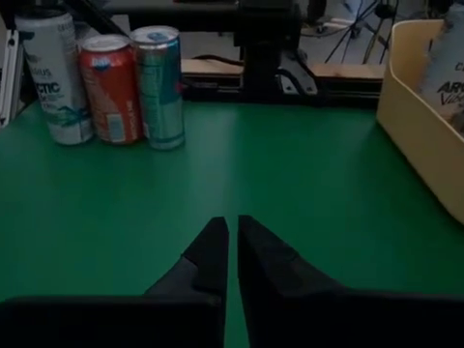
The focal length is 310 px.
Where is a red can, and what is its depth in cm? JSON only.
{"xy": [111, 89], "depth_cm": 35.4}
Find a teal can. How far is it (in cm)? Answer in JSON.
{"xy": [159, 87], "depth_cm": 34.1}
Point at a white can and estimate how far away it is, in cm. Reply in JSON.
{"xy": [54, 78], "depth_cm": 34.3}
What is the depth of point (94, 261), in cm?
27.2
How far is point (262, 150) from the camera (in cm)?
39.2
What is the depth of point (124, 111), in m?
0.376
